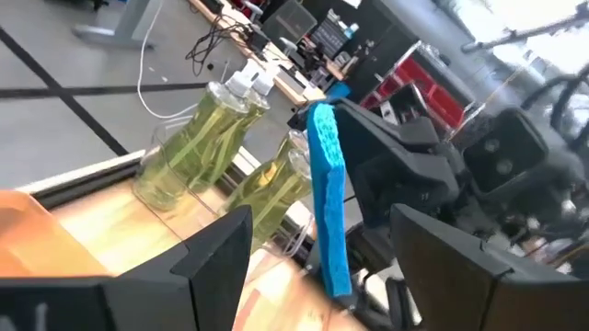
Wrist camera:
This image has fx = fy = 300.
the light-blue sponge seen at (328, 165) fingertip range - 2.9 cm
